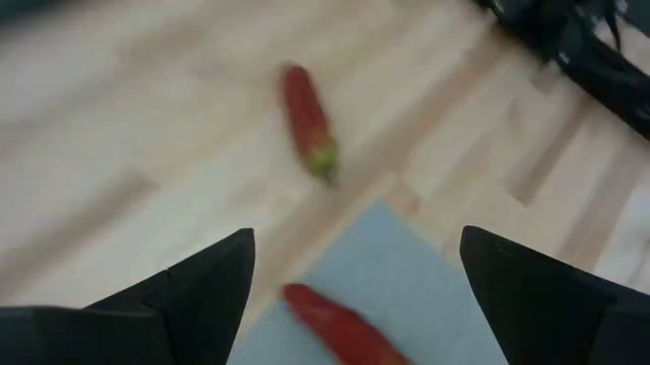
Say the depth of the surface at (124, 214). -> Around 11.3 in
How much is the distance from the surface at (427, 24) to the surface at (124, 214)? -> Around 16.9 in
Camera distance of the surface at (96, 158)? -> Around 11.8 in
